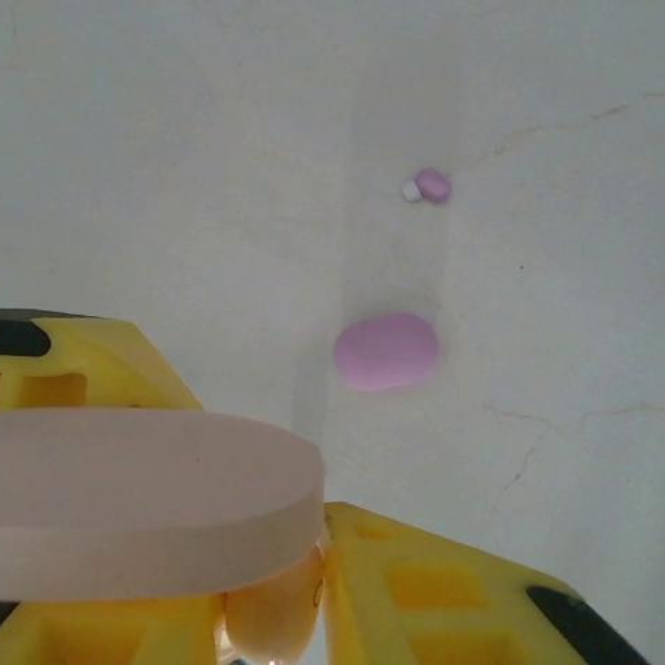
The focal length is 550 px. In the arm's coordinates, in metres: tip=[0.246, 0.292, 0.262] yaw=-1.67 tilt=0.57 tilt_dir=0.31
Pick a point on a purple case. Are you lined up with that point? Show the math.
Purple case: at (385, 349)
Spot straight below the gripper: (371, 410)
Offset right in the image ≈ 0.009 m
Offset up in the image ≈ 0.036 m
Image right, in the arm's axes = (cos(yaw), sin(yaw)) = (cos(-1.67), sin(-1.67)) = (-0.099, -0.995)
Image up, in the arm's axes = (-sin(yaw), cos(yaw)) = (0.995, -0.099)
Move = offset right * image right + offset up * image up = 0.009 * (-0.099, -0.995) + 0.036 * (0.995, -0.099) = (0.035, -0.013) m
Target = tip + move = (0.246, 0.292) + (0.035, -0.013) = (0.281, 0.279) m
Distance to move = sqrt(0.035^2 + (-0.013)^2) = 0.037 m
Lined up (within 0.02 m)? 0.037 >= 0.02, so no
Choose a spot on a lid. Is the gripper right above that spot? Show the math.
Lid: at (89, 499)
Spot straight below the gripper: (371, 410)
Offset right in the image ≈ -0.010 m
Offset up in the image ≈ 0.013 m (measured in the arm's xy plane; from this camera angle, the point appears below the landing spot)
Image right, in the arm's axes = (cos(yaw), sin(yaw)) = (cos(-1.67), sin(-1.67)) = (-0.099, -0.995)
Image up, in the arm's axes = (-sin(yaw), cos(yaw)) = (0.995, -0.099)
Move = offset right * image right + offset up * image up = -0.010 * (-0.099, -0.995) + 0.013 * (0.995, -0.099) = (0.014, 0.009) m
Target = tip + move = (0.246, 0.292) + (0.014, 0.009) = (0.260, 0.301) m
Distance to move = sqrt(0.014^2 + 0.009^2) = 0.017 m
Lined up (within 0.02 m)? 0.017 < 0.02, so yes
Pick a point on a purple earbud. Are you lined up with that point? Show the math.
Purple earbud: at (431, 184)
Spot straight below the gripper: (371, 410)
Offset right in the image ≈ 0.036 m
Offset up in the image ≈ 0.132 m
Image right, in the arm's axes = (cos(yaw), sin(yaw)) = (cos(-1.67), sin(-1.67)) = (-0.099, -0.995)
Image up, in the arm's axes = (-sin(yaw), cos(yaw)) = (0.995, -0.099)
Move = offset right * image right + offset up * image up = 0.036 * (-0.099, -0.995) + 0.132 * (0.995, -0.099) = (0.128, -0.049) m
Target = tip + move = (0.246, 0.292) + (0.128, -0.049) = (0.374, 0.243) m
Distance to move = sqrt(0.128^2 + (-0.049)^2) = 0.137 m
Lined up (within 0.02 m)? 0.137 >= 0.02, so no
